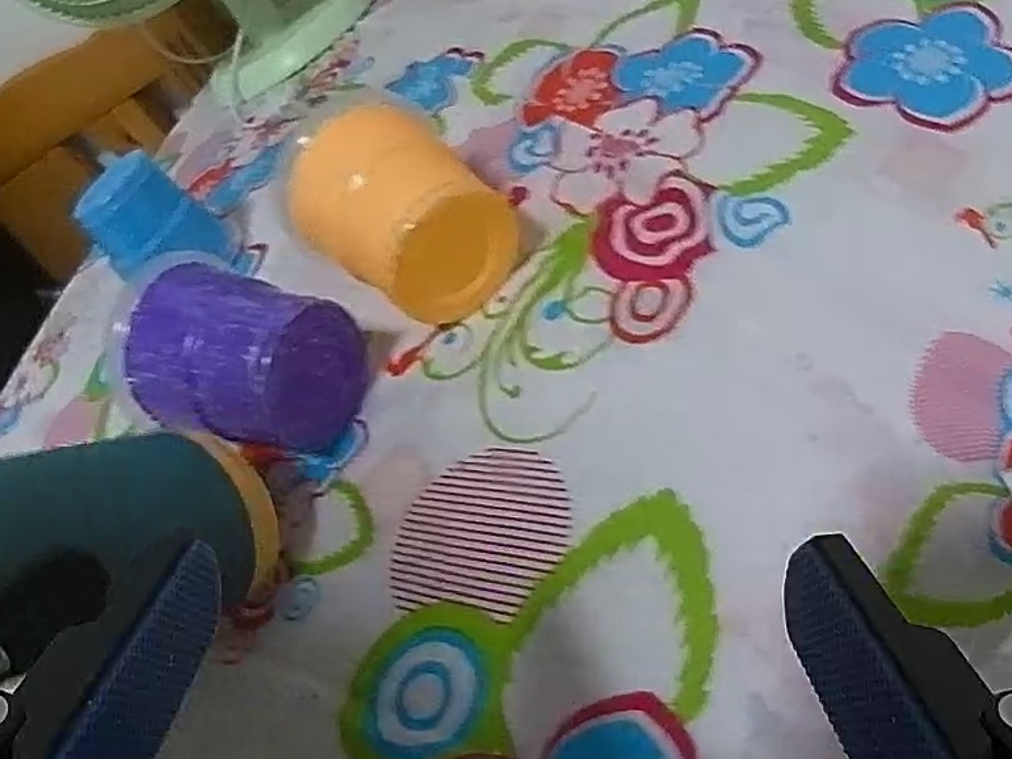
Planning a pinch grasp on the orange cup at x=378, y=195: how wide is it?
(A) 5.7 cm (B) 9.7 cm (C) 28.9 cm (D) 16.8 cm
A
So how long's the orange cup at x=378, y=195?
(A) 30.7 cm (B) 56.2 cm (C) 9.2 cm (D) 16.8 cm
C
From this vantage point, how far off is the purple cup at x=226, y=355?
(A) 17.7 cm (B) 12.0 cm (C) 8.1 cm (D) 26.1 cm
D
